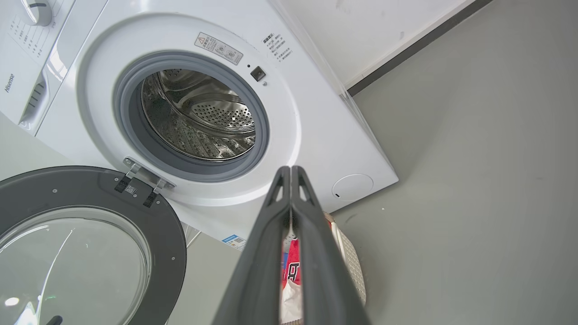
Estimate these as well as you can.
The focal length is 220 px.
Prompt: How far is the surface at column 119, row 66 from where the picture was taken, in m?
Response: 0.418m

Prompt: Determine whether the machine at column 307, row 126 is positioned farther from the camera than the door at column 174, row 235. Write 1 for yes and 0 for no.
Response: 0

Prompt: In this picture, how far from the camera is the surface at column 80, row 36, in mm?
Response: 371mm

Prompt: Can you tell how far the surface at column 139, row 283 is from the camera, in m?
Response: 0.521m

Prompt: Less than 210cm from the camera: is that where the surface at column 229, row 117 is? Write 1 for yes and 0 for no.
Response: 1

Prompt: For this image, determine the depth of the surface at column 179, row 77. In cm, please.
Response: 78.6cm

